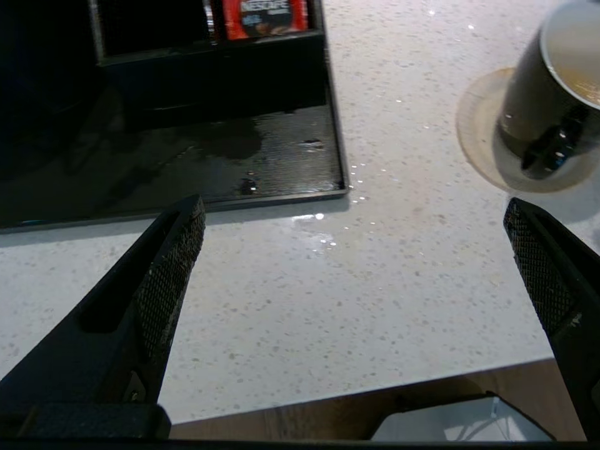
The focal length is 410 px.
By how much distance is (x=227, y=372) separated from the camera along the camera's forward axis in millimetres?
293

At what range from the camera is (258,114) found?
34.8 centimetres

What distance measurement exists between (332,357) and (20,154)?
30.1 cm

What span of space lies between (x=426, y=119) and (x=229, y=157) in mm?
170

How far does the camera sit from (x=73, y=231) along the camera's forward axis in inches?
12.95

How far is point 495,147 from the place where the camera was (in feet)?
1.095

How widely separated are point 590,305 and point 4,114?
418 mm

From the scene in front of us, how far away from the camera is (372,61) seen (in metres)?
0.363

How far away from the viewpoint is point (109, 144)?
347 mm

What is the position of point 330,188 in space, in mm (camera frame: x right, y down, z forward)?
(26, -29, 325)

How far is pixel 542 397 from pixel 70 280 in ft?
3.594

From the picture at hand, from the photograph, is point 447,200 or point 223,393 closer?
point 223,393

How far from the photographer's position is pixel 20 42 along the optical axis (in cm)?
29.5

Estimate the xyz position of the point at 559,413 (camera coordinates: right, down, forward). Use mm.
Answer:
(644, 468, 960)

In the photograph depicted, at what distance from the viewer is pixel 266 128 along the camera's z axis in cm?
34.4

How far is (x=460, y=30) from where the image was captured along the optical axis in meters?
0.373

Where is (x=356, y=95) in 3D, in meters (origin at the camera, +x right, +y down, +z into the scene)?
(0.050, -0.113, 0.354)

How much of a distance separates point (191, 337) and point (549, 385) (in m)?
1.041

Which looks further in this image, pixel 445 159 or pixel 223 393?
pixel 445 159

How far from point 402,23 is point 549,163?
0.646 feet
